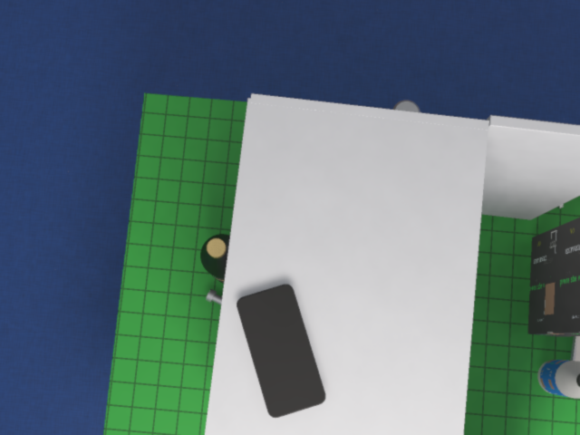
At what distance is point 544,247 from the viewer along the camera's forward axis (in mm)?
1526

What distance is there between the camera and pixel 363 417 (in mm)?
958

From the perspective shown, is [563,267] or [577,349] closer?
[563,267]

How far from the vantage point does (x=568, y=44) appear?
2388 millimetres

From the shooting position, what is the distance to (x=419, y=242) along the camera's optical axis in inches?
38.98

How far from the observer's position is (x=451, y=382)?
3.165 ft

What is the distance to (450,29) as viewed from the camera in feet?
7.854

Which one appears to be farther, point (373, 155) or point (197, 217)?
point (197, 217)

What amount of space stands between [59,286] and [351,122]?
1.489 metres

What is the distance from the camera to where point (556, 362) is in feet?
4.942

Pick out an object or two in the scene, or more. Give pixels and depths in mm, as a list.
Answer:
- phone [281,351]: 961 mm

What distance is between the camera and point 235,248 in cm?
98.8

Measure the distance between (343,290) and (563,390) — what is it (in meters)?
0.667

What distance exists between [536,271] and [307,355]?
754 millimetres

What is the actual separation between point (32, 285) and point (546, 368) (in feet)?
4.671

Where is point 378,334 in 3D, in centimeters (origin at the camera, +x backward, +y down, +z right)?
(-97.3, 14.2, 10.7)

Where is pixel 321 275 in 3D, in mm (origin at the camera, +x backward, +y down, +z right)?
(-984, 70, 38)
